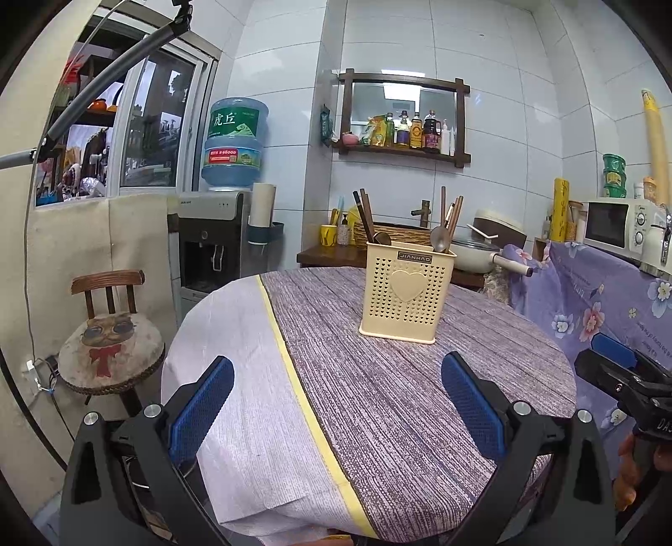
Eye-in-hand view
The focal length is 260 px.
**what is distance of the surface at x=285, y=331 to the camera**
40.9 cm

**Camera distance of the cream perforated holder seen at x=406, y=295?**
39.0 cm

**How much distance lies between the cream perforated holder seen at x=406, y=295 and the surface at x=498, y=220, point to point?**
99.3 cm

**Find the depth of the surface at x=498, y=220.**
104.6 cm

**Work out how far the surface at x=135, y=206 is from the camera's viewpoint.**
69.6 cm

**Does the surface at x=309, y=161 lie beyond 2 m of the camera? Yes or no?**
no

